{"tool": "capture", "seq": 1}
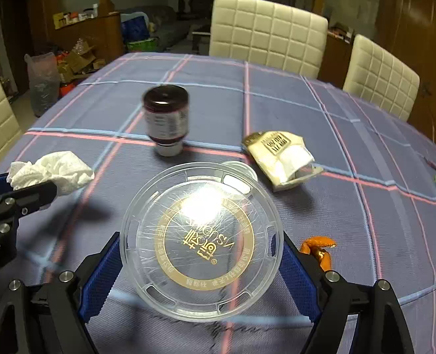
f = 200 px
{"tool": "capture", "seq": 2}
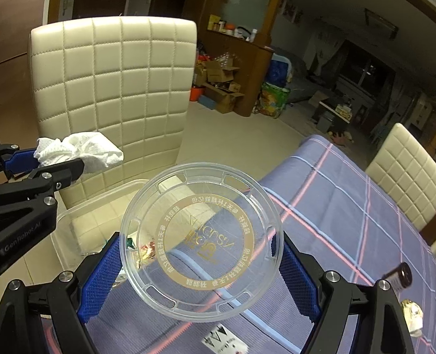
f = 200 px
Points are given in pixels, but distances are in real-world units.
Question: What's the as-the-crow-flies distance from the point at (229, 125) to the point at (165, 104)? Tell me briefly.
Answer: Roughly 1643 millimetres in a straight line.

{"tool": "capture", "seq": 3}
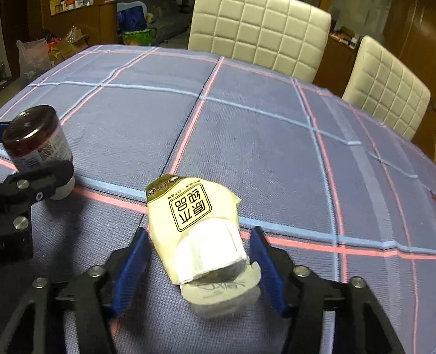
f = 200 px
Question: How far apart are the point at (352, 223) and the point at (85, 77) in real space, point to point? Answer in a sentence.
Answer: My estimate is 416 millimetres.

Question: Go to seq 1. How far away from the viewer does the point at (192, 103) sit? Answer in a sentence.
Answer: That's 291 millimetres.

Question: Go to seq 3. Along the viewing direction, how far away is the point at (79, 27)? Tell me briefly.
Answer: 1318 millimetres from the camera.

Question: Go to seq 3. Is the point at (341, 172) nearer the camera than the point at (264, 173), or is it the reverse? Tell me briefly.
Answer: The point at (264, 173), it seems.

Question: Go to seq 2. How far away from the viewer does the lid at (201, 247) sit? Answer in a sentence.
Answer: It's 109 millimetres away.

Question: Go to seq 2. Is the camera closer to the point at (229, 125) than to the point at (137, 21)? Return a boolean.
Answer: False

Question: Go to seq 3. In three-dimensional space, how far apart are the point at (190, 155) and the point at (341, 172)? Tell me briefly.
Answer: About 177 millimetres, straight-line.

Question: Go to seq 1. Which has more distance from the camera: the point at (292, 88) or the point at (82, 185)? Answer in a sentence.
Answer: The point at (292, 88), it's more distant.

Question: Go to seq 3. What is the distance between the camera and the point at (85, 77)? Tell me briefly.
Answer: Estimated at 253 millimetres.

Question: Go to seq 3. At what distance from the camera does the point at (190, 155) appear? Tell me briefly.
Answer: About 179 millimetres from the camera.

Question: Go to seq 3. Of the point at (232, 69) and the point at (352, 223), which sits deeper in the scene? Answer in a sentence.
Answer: The point at (232, 69) lies farther out.

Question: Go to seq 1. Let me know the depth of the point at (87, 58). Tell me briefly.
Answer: 1557 millimetres, roughly.

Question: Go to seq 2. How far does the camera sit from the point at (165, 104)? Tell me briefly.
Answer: Estimated at 482 millimetres.

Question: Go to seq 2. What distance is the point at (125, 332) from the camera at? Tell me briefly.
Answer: Somewhere near 123 millimetres.

